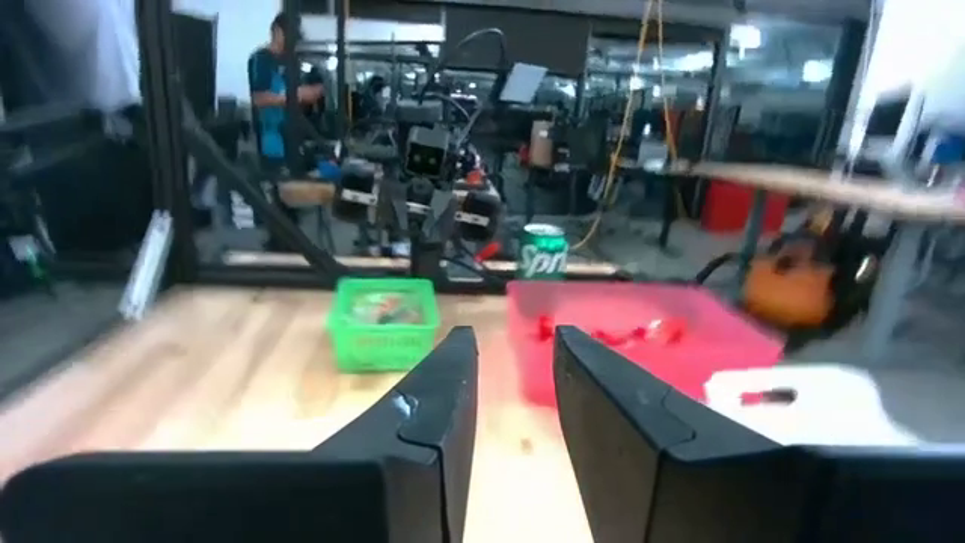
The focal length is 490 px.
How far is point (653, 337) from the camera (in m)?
0.618
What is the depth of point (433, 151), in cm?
55.9
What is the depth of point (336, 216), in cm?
57.1
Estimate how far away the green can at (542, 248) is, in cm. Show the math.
Actual size ≈ 7.2 cm
Edge pixels: (539, 279), (546, 225)
Size in pixels = √((546 − 539)² + (279 − 225)²) = 54 px
Distance = focal length × actual size ÷ size in pixels = 490 × 7.2 ÷ 54 = 65.3 cm
